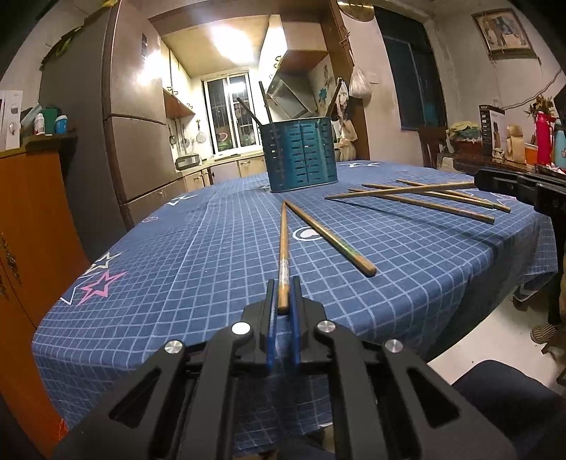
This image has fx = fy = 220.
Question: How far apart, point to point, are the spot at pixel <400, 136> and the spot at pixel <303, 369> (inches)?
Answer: 73

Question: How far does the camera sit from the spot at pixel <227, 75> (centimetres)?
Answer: 279

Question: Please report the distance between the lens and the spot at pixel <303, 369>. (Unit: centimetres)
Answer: 7

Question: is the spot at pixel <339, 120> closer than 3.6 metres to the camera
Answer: yes

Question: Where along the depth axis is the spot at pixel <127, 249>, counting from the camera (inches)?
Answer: 11

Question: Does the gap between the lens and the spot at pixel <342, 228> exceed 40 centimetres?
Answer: no

